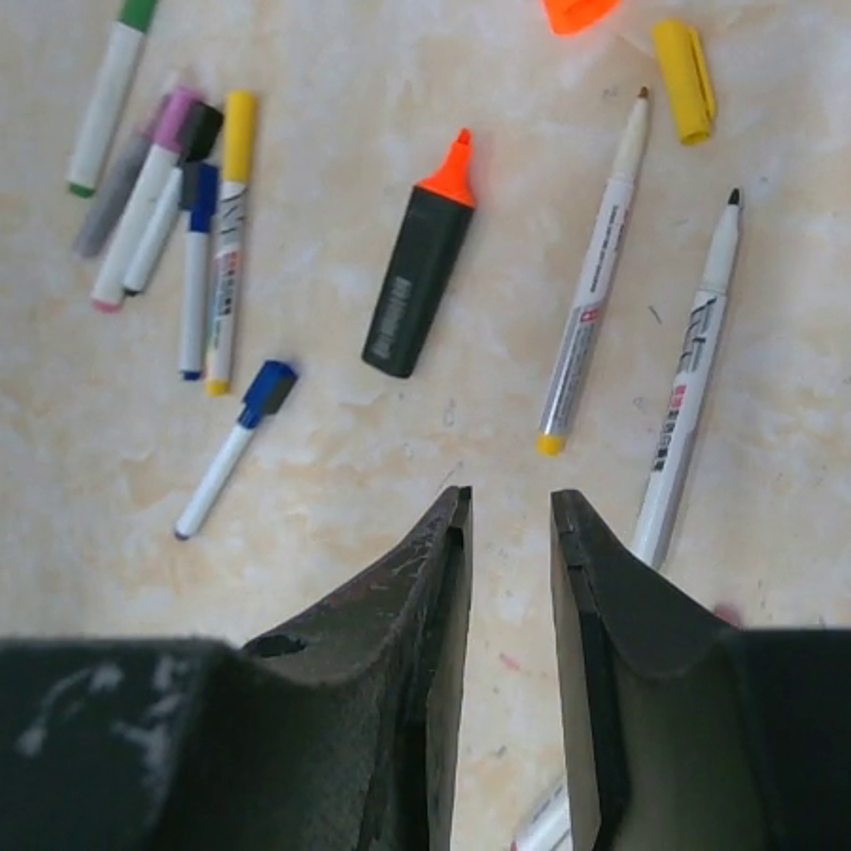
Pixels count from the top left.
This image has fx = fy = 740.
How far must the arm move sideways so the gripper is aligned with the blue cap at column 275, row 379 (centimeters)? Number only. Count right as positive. -10.8
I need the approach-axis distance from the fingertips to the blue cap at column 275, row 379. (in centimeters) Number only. 13.5
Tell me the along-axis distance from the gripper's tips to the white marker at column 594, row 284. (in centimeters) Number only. 11.9
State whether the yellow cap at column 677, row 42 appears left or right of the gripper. right
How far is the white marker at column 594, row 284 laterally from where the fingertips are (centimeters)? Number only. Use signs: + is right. 2.6
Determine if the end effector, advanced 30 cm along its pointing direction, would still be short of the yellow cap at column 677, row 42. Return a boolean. false
